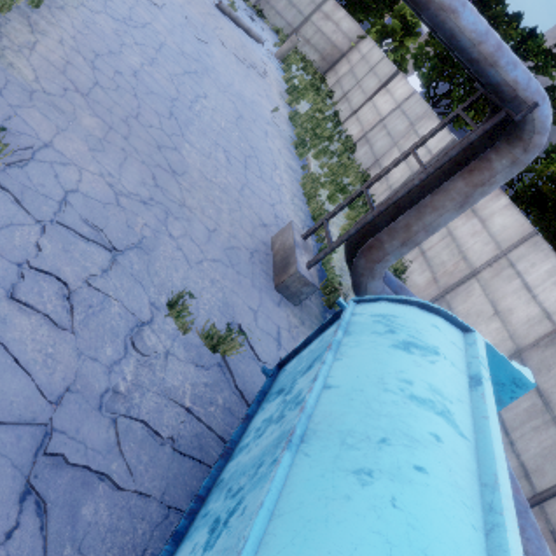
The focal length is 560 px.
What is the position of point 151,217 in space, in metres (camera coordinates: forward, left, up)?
(8.52, 2.00, 0.96)

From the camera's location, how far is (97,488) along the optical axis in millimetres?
5045

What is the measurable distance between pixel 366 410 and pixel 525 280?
11.0m

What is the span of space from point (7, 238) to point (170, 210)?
3.54m

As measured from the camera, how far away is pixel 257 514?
136 inches

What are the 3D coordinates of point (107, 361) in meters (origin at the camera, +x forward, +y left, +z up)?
(6.08, 1.87, -0.87)

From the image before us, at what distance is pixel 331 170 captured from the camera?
60.6 feet

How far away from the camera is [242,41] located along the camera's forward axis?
23.2m

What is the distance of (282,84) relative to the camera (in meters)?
23.6

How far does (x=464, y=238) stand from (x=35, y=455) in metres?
14.2

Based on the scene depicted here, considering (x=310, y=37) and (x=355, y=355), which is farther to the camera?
(x=310, y=37)

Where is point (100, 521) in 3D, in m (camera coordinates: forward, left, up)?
(4.93, 1.52, -2.01)

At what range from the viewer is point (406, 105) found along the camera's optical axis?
24104 mm

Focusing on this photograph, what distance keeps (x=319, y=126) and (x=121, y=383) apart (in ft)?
56.9

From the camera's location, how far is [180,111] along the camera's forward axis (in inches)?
486

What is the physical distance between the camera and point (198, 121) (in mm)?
12785

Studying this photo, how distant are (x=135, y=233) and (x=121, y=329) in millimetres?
1817

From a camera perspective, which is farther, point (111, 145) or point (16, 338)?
point (111, 145)

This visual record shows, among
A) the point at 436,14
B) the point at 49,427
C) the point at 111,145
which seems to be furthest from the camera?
the point at 111,145

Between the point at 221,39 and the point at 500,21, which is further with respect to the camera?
the point at 500,21

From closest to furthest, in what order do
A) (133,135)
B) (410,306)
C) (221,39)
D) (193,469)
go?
(193,469), (410,306), (133,135), (221,39)

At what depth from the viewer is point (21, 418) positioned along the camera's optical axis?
15.9 ft

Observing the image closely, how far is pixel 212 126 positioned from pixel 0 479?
33.9ft
